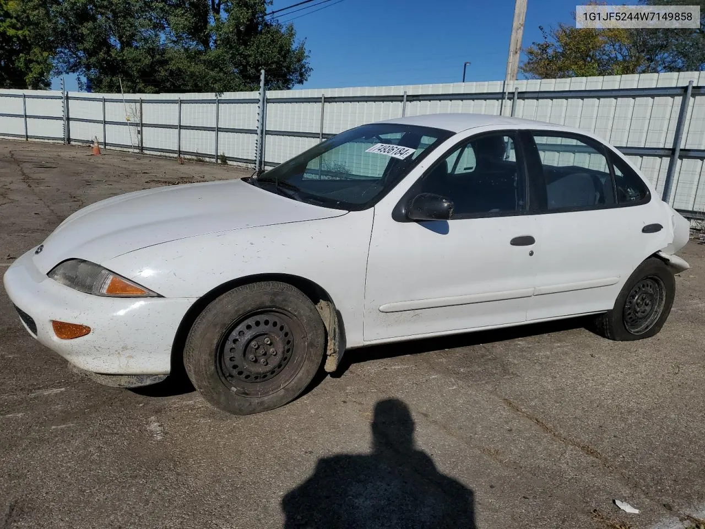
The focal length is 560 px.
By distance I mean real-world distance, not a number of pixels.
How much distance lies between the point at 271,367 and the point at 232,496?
2.50 ft

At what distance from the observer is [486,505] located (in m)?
2.46

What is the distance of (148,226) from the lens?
2.97m

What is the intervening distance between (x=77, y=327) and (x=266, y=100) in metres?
15.4

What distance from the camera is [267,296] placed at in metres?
2.90

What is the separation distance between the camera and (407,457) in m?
2.78

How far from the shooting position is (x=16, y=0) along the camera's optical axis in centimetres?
3944

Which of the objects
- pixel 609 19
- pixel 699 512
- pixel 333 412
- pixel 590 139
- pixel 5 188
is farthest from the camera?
pixel 609 19

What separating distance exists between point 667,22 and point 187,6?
26286 mm

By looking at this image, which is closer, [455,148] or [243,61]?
[455,148]

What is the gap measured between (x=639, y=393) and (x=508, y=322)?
0.94 meters

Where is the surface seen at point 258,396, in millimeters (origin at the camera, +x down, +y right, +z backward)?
(715, -512, -3029)

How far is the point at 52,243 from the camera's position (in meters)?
3.13

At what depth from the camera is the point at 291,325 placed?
9.98 feet

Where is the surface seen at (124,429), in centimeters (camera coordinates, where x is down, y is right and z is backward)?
(84, -117, -286)

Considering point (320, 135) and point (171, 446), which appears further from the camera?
point (320, 135)

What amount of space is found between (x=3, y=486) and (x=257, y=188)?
7.20 ft

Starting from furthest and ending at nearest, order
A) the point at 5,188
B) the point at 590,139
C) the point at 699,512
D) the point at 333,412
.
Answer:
the point at 5,188 → the point at 590,139 → the point at 333,412 → the point at 699,512

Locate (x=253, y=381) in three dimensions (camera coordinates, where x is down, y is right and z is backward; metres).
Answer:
(0.63, -0.54, -3.01)

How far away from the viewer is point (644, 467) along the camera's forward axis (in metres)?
2.82

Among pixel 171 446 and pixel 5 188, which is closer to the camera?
pixel 171 446

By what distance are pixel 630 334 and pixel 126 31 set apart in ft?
118

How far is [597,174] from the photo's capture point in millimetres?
4148
